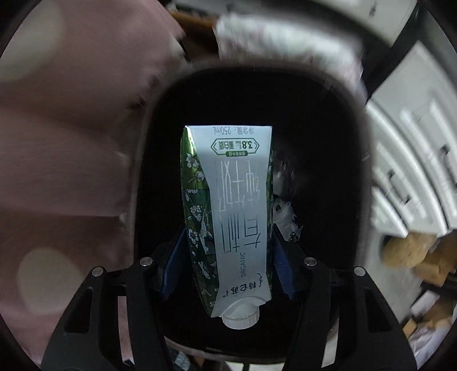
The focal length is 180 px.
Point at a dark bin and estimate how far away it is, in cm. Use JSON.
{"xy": [337, 120], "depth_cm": 14.7}
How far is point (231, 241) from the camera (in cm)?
8.1
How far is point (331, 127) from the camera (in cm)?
16.4
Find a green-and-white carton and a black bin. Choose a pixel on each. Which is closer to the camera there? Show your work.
Green-and-white carton: pixel (228, 211), depth ≈ 7.9 cm
Black bin: pixel (328, 137), depth ≈ 17.7 cm
Compare the depths: 7.9 < 17.7
Closer to the camera: green-and-white carton
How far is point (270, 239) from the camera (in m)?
0.089
